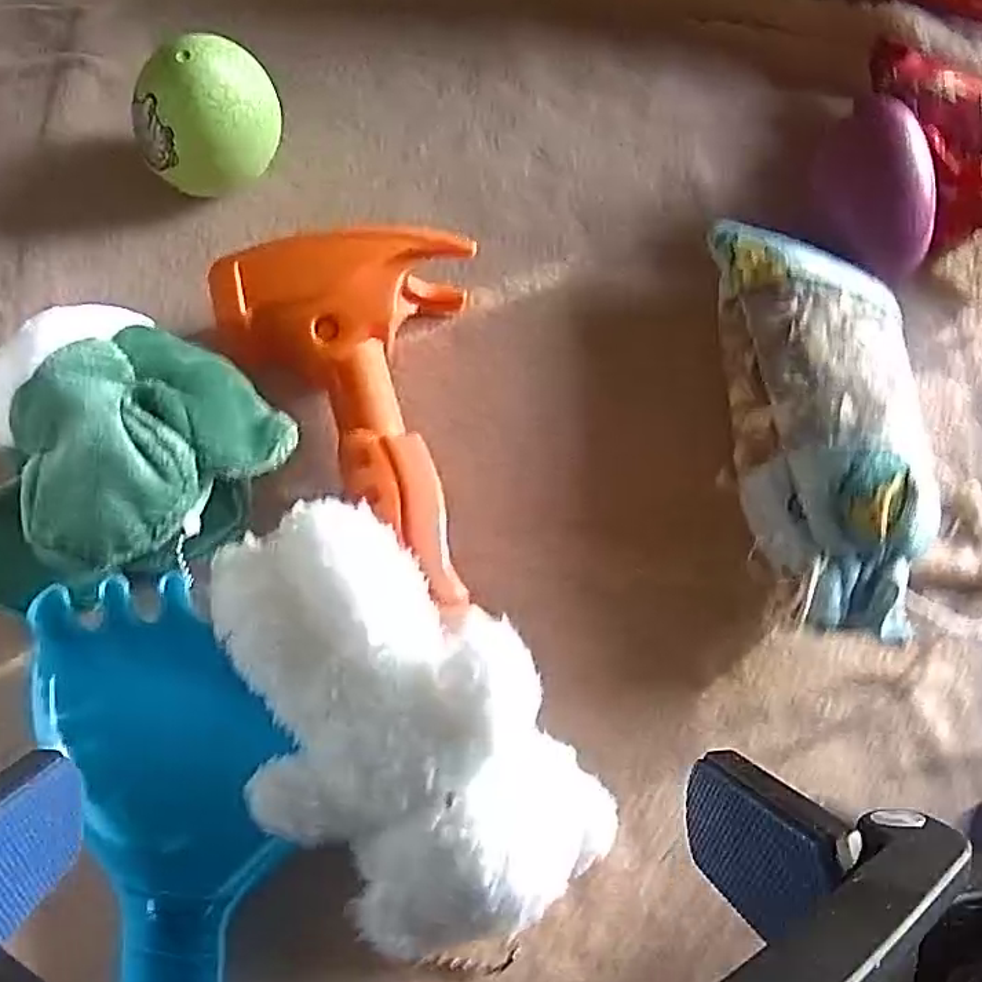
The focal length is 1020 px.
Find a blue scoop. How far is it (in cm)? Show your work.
Location: (152, 787)
Edge pixels: (121, 577), (224, 957)
Span in the image = sqrt((224 - 121)**2 + (957 - 577)**2) = 394 px
Real span ~ 10.2 cm
Distance from the camera = focal length * real span / span in the image = 1020 * 10.2 / 394 = 26.4 cm
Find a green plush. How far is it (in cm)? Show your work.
Location: (124, 456)
Edge pixels: (55, 583), (200, 347)
Span in the image = sqrt((200 - 55)**2 + (583 - 347)**2) = 277 px
Real span ~ 7.3 cm
Distance from the camera = focal length * real span / span in the image = 1020 * 7.3 / 277 = 26.9 cm
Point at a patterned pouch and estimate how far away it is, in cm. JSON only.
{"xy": [820, 429], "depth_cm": 26.9}
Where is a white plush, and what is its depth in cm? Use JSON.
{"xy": [413, 732], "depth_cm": 23.1}
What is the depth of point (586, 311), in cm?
31.3
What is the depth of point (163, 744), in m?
0.25
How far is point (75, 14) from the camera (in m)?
0.35
